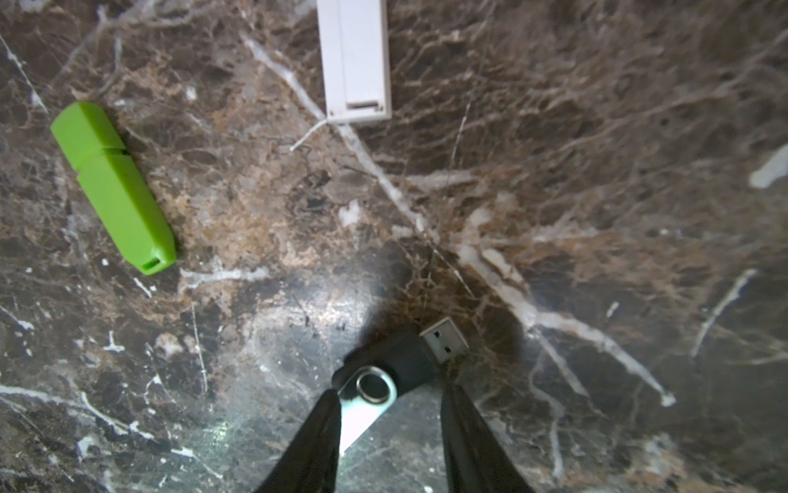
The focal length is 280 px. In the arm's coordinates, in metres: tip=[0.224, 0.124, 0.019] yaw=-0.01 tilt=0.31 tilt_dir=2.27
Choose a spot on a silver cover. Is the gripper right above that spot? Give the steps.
Silver cover: pixel (362, 416)
Going straight down, the gripper lands at: (394, 402)
Gap right in the picture ~ -0.012 m
Gap up in the picture ~ -0.006 m
Picture right, in the arm's axes = (cos(yaw), sin(yaw)) = (cos(-0.01), sin(-0.01)) = (1.000, -0.010)
Picture up, in the arm's axes = (-sin(yaw), cos(yaw)) = (0.010, 1.000)
Move = gap right * picture right + gap up * picture up = -0.012 * (1.000, -0.010) + (-0.006) * (0.010, 1.000) = (-0.012, -0.006) m
Goal = tip + move = (0.224, 0.124) + (-0.012, -0.006) = (0.212, 0.118) m
Distance to move = sqrt((-0.012)**2 + (-0.006)**2) = 0.013 m
Lined up (within 0.02 m)? 0.013 < 0.02, so yes
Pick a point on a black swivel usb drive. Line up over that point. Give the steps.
Black swivel usb drive: pixel (405, 362)
Going straight down, the gripper lands at: (394, 402)
Gap right in the picture ~ 0.003 m
Gap up in the picture ~ 0.014 m
Picture right, in the arm's axes = (cos(yaw), sin(yaw)) = (cos(-0.01), sin(-0.01)) = (1.000, -0.010)
Picture up, in the arm's axes = (-sin(yaw), cos(yaw)) = (0.010, 1.000)
Move = gap right * picture right + gap up * picture up = 0.003 * (1.000, -0.010) + 0.014 * (0.010, 1.000) = (0.003, 0.014) m
Goal = tip + move = (0.224, 0.124) + (0.003, 0.014) = (0.227, 0.138) m
Distance to move = sqrt(0.003**2 + 0.014**2) = 0.014 m
Already lined up (within 0.02 m)? 0.014 < 0.02, so yes
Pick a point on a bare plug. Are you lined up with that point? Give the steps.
Bare plug: pixel (443, 339)
Going straight down, the gripper lands at: (394, 402)
Gap right in the picture ~ 0.015 m
Gap up in the picture ~ 0.020 m
Picture right, in the arm's axes = (cos(yaw), sin(yaw)) = (cos(-0.01), sin(-0.01)) = (1.000, -0.010)
Picture up, in the arm's axes = (-sin(yaw), cos(yaw)) = (0.010, 1.000)
Move = gap right * picture right + gap up * picture up = 0.015 * (1.000, -0.010) + 0.020 * (0.010, 1.000) = (0.015, 0.020) m
Goal = tip + move = (0.224, 0.124) + (0.015, 0.020) = (0.239, 0.144) m
Distance to move = sqrt(0.015**2 + 0.020**2) = 0.025 m
Lined up (within 0.02 m)? 0.025 >= 0.02, so no
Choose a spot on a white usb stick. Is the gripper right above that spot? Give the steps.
White usb stick: pixel (356, 59)
Going straight down, the gripper lands at: (394, 402)
Gap right in the picture ~ -0.012 m
Gap up in the picture ~ 0.100 m
Picture right, in the arm's axes = (cos(yaw), sin(yaw)) = (cos(-0.01), sin(-0.01)) = (1.000, -0.010)
Picture up, in the arm's axes = (-sin(yaw), cos(yaw)) = (0.010, 1.000)
Move = gap right * picture right + gap up * picture up = -0.012 * (1.000, -0.010) + 0.100 * (0.010, 1.000) = (-0.011, 0.100) m
Goal = tip + move = (0.224, 0.124) + (-0.011, 0.100) = (0.213, 0.224) m
Distance to move = sqrt((-0.011)**2 + 0.100**2) = 0.101 m
Lined up (within 0.02 m)? 0.101 >= 0.02, so no
